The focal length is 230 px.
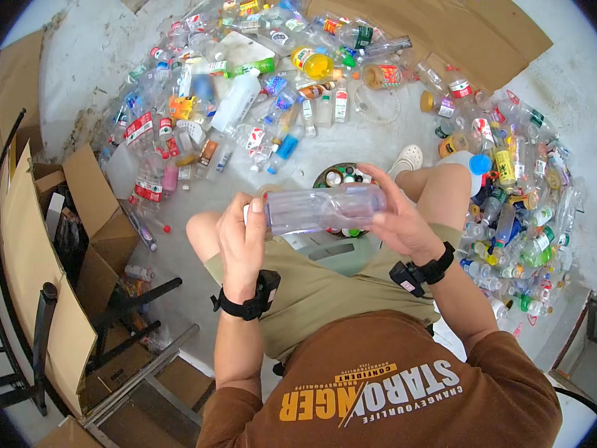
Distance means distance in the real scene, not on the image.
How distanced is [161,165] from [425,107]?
115.1cm

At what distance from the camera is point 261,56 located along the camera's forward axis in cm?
79.8

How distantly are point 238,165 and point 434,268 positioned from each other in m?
0.809

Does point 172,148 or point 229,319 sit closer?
point 229,319

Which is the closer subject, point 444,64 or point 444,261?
point 444,261

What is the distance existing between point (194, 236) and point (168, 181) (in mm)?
575

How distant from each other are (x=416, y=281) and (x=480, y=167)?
496mm

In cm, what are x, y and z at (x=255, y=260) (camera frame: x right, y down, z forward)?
(-5.3, 4.5, 28.0)

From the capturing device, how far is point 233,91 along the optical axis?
775mm

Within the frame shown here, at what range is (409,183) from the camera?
1.924ft

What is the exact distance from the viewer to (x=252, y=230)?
264mm

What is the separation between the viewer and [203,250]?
0.452 metres

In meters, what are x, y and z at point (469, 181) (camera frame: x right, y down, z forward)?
(0.380, -0.094, 0.402)

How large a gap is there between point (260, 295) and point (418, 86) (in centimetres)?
105.1

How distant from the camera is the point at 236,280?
28.5 centimetres

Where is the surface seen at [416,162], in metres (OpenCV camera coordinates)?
(0.465, -0.242, 0.800)

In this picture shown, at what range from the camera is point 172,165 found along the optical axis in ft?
2.823

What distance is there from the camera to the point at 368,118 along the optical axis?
83.7 centimetres

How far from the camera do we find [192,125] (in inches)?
32.19

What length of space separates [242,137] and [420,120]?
75.1 cm

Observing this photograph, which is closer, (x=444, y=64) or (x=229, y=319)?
(x=229, y=319)
